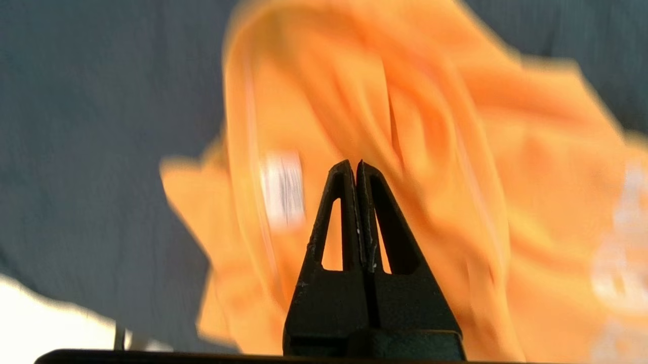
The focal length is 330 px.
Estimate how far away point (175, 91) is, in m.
0.179
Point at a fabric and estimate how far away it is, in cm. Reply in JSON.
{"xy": [383, 82], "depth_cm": 15.2}
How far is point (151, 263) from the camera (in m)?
0.199
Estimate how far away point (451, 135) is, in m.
0.150
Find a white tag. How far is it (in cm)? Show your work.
Position in the image: (282, 185)
Edges: (280, 154), (284, 229)
Size in the image = √((284 - 280)² + (229 - 154)²) = 75 px
Actual size ≈ 4.0 cm
Distance from the camera = focal length · actual size / size in the image = 330 · 4.0 / 75 = 17.6 cm
